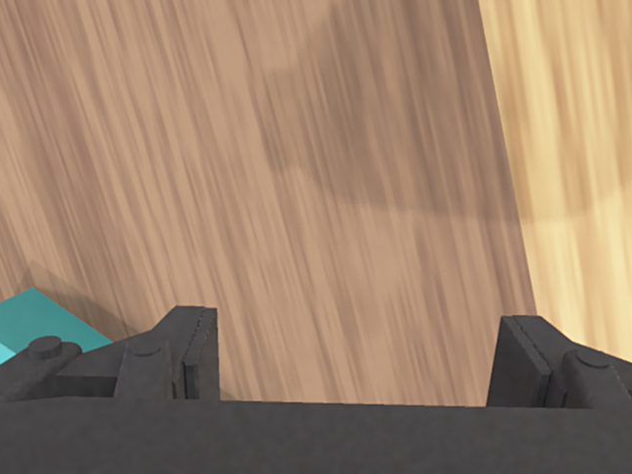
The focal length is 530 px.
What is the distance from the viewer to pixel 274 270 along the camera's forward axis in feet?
0.660

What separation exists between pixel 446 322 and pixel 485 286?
0.019 metres

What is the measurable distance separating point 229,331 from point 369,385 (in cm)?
5.8

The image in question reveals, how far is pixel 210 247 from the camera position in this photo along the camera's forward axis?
0.203 m

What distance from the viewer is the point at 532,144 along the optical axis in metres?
0.178

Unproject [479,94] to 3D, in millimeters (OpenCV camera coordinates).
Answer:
(54, -47, 175)

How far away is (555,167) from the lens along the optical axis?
0.179m

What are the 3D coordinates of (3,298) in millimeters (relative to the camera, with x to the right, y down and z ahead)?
(-131, 26, 224)

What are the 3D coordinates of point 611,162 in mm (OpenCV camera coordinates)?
(98, -25, 176)

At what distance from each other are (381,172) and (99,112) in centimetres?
10.7

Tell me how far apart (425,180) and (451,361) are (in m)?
0.068

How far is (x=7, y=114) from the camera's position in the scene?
0.673 feet

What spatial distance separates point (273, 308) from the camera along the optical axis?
0.671ft

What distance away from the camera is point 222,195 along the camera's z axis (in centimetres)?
19.8

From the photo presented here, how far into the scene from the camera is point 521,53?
0.567 ft

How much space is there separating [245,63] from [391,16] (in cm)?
5.2

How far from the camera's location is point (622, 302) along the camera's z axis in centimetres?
18.5
